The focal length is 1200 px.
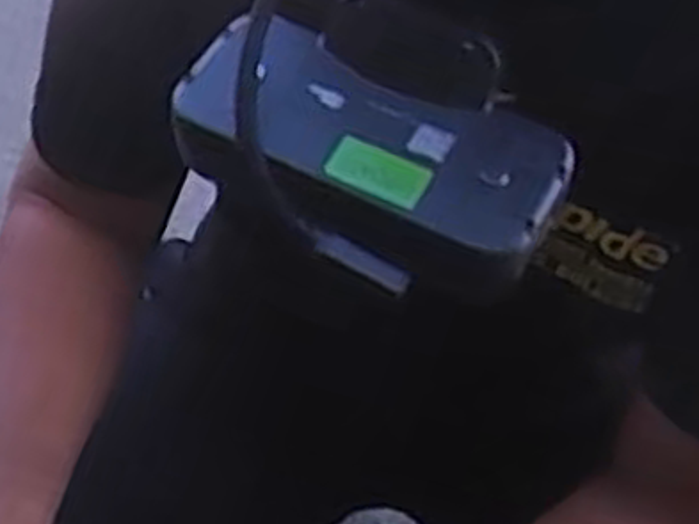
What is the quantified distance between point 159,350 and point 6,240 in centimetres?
23.3

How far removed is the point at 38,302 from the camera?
0.676 meters

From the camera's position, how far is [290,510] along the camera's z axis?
896 mm

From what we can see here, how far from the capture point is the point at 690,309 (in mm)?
577

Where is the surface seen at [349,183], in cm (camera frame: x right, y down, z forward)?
(0.0, -2.0, 30.7)

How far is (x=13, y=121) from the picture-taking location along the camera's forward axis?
135.0cm

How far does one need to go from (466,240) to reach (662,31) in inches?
9.81

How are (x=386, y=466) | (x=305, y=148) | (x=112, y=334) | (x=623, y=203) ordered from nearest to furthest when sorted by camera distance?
(x=305, y=148)
(x=623, y=203)
(x=112, y=334)
(x=386, y=466)

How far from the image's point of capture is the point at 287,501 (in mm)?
897

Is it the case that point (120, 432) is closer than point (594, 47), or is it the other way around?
point (594, 47)

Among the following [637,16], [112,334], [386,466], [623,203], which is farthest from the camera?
[386,466]

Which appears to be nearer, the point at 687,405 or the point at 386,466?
the point at 687,405

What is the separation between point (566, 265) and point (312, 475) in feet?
1.205

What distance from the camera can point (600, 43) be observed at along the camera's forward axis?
51.5 cm

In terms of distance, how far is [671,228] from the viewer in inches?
21.89

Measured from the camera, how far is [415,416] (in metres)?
0.873

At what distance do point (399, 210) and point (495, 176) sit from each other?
0.026 meters

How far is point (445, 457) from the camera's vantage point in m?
0.867

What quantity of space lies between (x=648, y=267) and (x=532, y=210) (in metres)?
0.285

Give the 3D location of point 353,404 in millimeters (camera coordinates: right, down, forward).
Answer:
(2, 104, 887)

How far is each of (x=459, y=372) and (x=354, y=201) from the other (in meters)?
0.560

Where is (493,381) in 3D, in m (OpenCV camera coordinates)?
(0.099, 0.082, 0.843)

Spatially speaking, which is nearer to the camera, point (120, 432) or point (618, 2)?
point (618, 2)
